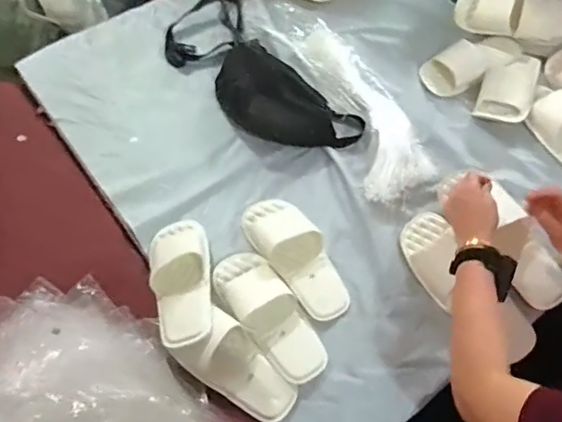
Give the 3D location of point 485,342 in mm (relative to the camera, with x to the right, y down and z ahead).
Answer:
(248, 160, 594)

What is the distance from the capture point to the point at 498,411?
549mm

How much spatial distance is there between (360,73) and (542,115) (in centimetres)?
34.3

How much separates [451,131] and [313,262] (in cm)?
37.1

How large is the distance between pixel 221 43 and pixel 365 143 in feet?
1.20

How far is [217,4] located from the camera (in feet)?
3.52

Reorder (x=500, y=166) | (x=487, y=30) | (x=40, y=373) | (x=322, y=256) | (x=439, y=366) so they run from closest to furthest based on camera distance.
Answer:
(x=40, y=373) → (x=439, y=366) → (x=322, y=256) → (x=500, y=166) → (x=487, y=30)

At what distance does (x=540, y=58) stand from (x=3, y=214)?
1026mm

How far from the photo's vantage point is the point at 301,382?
0.72m

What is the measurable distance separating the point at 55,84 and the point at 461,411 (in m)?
0.88

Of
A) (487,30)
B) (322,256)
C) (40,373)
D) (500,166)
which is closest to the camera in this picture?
(40,373)

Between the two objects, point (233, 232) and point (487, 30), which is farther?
point (487, 30)

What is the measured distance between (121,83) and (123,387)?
1.839ft

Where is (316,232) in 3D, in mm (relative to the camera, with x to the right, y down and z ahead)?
(58, 36, 810)

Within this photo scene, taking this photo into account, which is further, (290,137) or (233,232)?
(290,137)

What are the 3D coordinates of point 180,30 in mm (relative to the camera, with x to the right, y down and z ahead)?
(-198, -359, 1058)

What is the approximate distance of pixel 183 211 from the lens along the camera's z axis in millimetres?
884

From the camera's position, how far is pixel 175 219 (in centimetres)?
87.7

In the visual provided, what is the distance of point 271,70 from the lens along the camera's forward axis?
95.3cm

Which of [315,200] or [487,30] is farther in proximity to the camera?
[487,30]

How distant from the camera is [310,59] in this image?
1026 millimetres

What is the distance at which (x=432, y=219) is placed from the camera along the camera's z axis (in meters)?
0.84

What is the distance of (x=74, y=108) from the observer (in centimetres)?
95.2
